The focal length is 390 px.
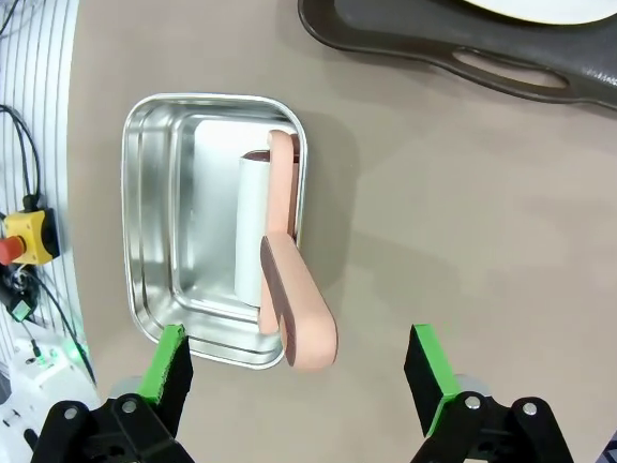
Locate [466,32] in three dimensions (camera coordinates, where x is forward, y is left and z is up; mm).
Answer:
(226, -108, 136)

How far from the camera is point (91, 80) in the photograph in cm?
29.2

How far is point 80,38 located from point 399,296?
0.359m

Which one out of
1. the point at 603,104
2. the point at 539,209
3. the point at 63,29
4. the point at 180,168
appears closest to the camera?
the point at 603,104

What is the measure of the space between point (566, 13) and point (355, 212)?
0.690ft

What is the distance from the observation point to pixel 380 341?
0.983 feet

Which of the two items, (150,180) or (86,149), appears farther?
(86,149)

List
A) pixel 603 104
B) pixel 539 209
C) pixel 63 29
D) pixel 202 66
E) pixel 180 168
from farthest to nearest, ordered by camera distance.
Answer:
pixel 63 29
pixel 180 168
pixel 202 66
pixel 539 209
pixel 603 104

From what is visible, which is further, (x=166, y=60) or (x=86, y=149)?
(x=86, y=149)

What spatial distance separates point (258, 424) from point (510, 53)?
15.29 inches

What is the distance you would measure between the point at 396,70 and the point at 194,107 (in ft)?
0.474

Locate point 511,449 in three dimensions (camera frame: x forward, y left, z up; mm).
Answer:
(85, -56, -60)

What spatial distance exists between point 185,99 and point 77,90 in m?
0.160

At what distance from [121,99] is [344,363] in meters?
0.293

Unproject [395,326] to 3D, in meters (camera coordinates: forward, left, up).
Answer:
(0.294, -0.069, -0.074)

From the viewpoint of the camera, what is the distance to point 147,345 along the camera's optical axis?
1.157 feet

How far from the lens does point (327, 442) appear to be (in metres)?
0.340

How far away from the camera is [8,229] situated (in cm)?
47.3

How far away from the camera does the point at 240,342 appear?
11.23 inches

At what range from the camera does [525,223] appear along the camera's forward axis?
0.253m

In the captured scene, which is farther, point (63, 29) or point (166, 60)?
point (63, 29)

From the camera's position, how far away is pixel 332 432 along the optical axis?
0.335 meters

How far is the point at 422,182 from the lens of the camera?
262 millimetres
